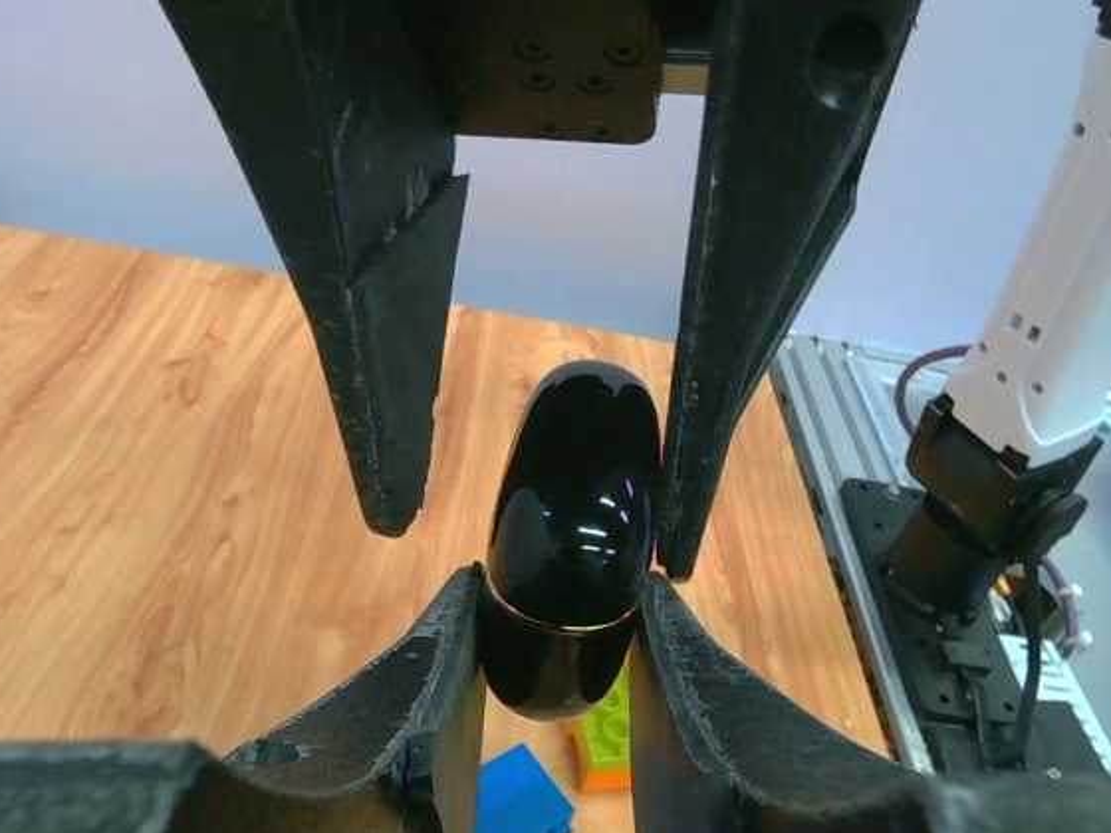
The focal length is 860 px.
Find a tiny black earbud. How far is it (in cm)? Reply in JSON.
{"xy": [570, 556], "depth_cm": 11.5}
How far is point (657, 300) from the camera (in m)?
0.753
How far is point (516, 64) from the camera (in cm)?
13.8
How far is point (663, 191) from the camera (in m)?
0.691
